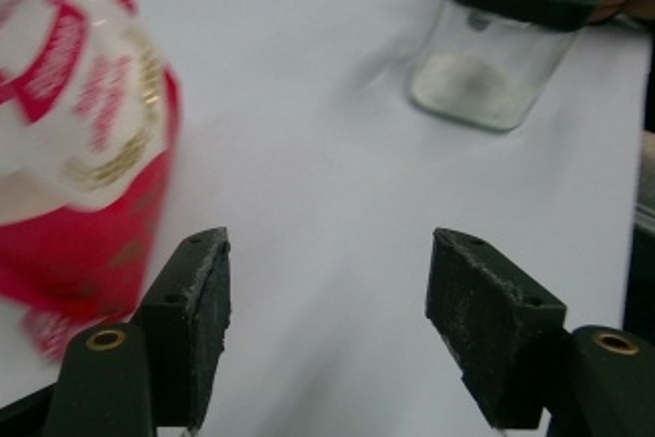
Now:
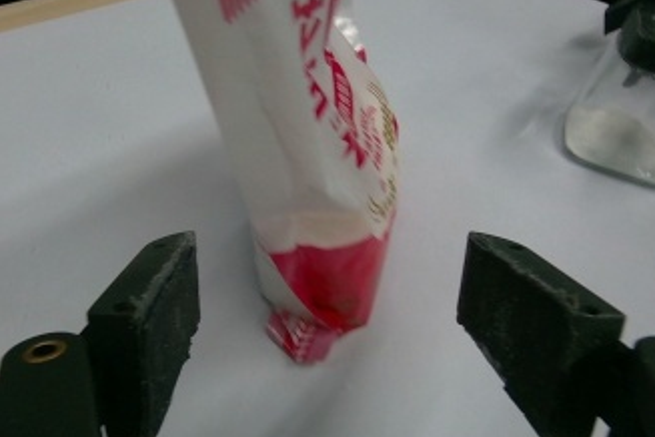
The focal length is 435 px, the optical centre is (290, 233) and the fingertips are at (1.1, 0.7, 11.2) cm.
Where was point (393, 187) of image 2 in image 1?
[140, 146]
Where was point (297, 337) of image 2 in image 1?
[47, 334]
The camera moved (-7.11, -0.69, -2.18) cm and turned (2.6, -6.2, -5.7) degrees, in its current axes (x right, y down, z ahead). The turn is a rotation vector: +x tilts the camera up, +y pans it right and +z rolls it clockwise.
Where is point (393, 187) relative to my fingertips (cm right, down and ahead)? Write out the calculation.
In image 1: (140, 146)
Lens distortion: small
With the camera's turn undone = (140, 146) rotated by (-2.6, 6.2, 5.7) degrees = (200, 157)
Disparity in x = 200 - 393 = -193 px
Pixels from centre = 200 - 290 = -90 px
Depth = (focal length * move right - pixels from centre * move ahead) / disparity = (435 * (-7.11) - (-90) * (-2.18)) / (-193) = (-3092.85 - 196.2) / (-193) = -3289.05 / (-193) = 17.0 cm
Right of the camera = (x - centre x) * depth / focal length = (393 - 290) * 17.0 / 435 = 4.0 cm
Down from the camera = (y - centre y) * depth / focal length = (187 - 233) * 17.0 / 435 = -1.8 cm
Offset = (right, down, depth) - fingertips = (4.0, -1.8, 17.0) - (1.1, 0.7, 11.2) = (2.9, -2.5, 5.8) cm
Would closing now pinch that exact spot? no
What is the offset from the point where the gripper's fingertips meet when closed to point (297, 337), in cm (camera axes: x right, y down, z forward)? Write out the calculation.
In image 1: (47, 334)
Lens distortion: small
With the camera's turn undone = (47, 334) rotated by (-2.6, 6.2, 5.7) degrees = (94, 328)
Disparity in x = 94 - 297 = -203 px
Pixels from centre = 94 - 290 = -196 px
Depth = (focal length * move right - pixels from centre * move ahead) / disparity = (435 * (-7.11) - (-196) * (-2.18)) / (-203) = (-3092.85 - 427.28) / (-203) = -3520.13 / (-203) = 17.3 cm
Right of the camera = (x - centre x) * depth / focal length = (297 - 290) * 17.3 / 435 = 0.3 cm
Down from the camera = (y - centre y) * depth / focal length = (337 - 233) * 17.3 / 435 = 4.1 cm
Offset = (right, down, depth) - fingertips = (0.3, 4.1, 17.3) - (1.1, 0.7, 11.2) = (-0.8, 3.4, 6.1) cm
Would closing now pinch that exact spot? no
